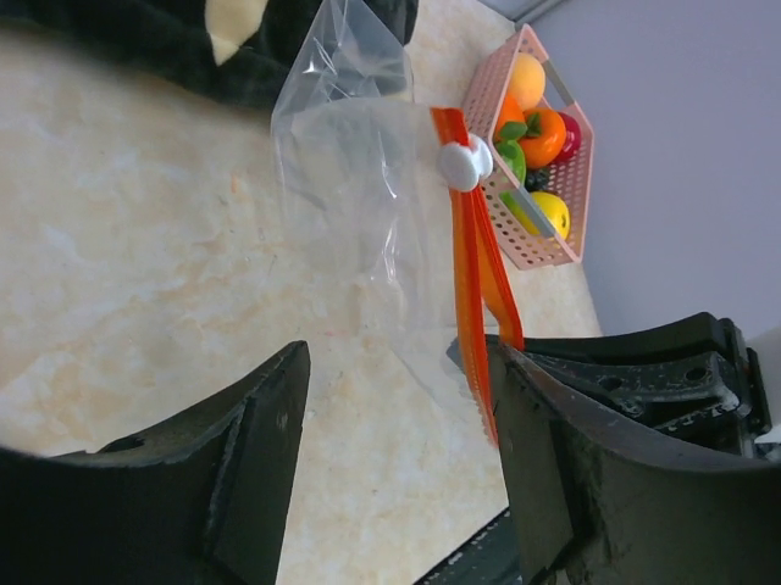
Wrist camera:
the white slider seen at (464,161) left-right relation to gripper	Right.
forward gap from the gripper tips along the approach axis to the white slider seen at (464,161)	4.3 centimeters.
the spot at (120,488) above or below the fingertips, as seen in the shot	Below.
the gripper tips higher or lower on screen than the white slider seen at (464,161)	Lower.
